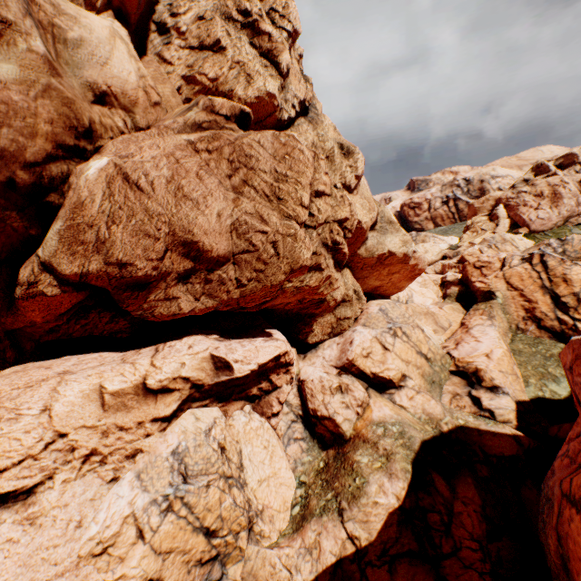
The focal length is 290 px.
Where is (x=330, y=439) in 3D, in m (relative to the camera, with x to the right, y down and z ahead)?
(2.32, 8.56, 16.66)

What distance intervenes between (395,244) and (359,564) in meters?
17.0

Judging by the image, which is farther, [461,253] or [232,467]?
[461,253]

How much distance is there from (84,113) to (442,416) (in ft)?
69.8

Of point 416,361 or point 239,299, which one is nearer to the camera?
point 239,299

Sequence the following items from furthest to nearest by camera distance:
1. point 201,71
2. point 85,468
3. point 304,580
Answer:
point 201,71, point 304,580, point 85,468

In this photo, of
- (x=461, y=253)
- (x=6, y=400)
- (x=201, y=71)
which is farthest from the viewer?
(x=461, y=253)

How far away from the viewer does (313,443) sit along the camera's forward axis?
1736 cm

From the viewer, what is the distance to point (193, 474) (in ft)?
37.4

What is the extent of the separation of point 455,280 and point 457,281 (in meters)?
0.20

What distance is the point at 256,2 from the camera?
1577 centimetres

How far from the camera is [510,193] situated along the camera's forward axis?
37.6 meters

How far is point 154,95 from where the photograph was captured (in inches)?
540

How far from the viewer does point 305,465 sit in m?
16.3

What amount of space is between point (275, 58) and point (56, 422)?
19.8 metres

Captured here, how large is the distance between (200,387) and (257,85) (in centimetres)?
1558

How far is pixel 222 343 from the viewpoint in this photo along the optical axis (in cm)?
1395

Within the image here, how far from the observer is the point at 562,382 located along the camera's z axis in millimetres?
17984

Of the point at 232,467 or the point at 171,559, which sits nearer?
the point at 171,559

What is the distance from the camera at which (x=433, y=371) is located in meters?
18.9

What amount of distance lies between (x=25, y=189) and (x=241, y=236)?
278 inches

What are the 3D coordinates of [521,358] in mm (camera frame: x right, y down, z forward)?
(16242, 4754, 20422)

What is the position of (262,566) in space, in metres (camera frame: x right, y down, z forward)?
(-1.13, 11.28, 11.85)
